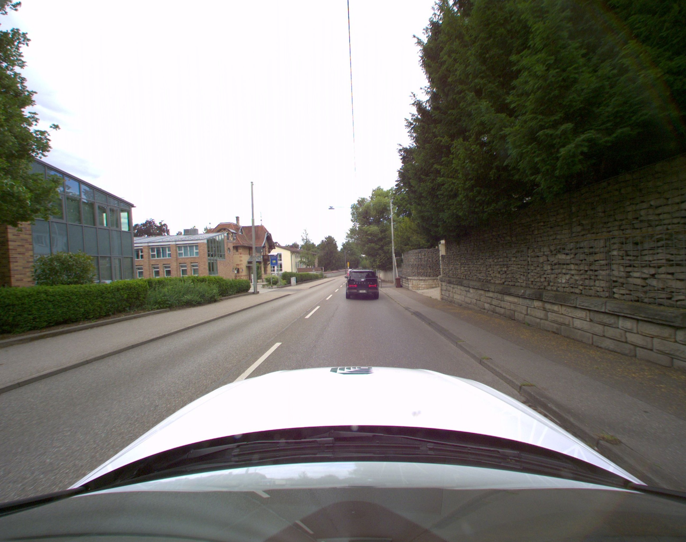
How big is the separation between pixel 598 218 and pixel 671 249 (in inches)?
54.9

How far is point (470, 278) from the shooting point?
370 inches

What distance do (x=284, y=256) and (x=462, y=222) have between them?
71808 mm

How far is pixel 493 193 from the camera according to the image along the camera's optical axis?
5.85m

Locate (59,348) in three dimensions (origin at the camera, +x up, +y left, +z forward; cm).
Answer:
(-180, 670, 597)

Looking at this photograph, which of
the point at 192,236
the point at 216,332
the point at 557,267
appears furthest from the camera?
the point at 192,236

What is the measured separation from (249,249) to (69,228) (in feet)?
110

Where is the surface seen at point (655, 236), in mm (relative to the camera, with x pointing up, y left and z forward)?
(445, -4283, 3572)

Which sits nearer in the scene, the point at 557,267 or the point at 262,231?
the point at 557,267

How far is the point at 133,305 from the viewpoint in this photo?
1031 centimetres

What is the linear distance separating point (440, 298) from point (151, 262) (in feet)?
117

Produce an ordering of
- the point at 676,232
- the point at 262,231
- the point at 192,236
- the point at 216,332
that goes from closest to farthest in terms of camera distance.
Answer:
the point at 676,232, the point at 216,332, the point at 192,236, the point at 262,231

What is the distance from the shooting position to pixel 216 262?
35.0m

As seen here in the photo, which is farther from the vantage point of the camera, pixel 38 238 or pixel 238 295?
pixel 238 295

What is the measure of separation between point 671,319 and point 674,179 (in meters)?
1.87

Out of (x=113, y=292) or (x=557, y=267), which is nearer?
(x=557, y=267)

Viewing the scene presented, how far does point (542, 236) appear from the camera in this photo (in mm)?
5983

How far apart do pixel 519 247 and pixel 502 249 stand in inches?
27.7

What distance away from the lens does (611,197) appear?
4338mm

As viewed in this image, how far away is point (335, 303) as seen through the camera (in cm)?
1291

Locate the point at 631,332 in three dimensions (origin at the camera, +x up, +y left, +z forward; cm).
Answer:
(-91, -421, 381)

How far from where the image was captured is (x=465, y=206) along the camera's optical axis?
623cm

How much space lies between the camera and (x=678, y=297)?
3.35 metres
